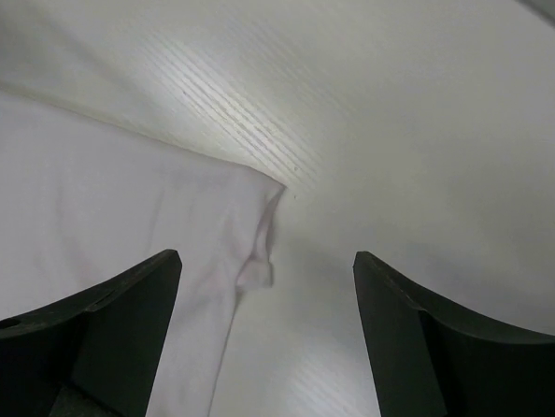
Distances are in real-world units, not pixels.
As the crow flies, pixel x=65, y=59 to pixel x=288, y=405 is 288 mm.
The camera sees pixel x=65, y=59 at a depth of 258 mm.
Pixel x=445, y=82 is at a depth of 205 mm.
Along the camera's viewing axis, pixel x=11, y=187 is 280 mm out.
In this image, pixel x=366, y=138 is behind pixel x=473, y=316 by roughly 138 mm.
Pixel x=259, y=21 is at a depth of 225 mm.
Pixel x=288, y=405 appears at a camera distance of 251 mm.
